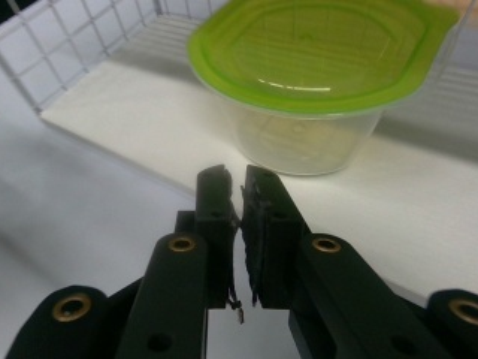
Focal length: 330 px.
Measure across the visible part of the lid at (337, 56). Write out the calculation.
Physical size ~ 9.6 cm
Opposite edges: (190, 56), (433, 56)
Size in pixels = 433 - 190 = 243 px
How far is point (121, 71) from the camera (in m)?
0.261
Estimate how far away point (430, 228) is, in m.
0.145
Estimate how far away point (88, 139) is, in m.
0.220
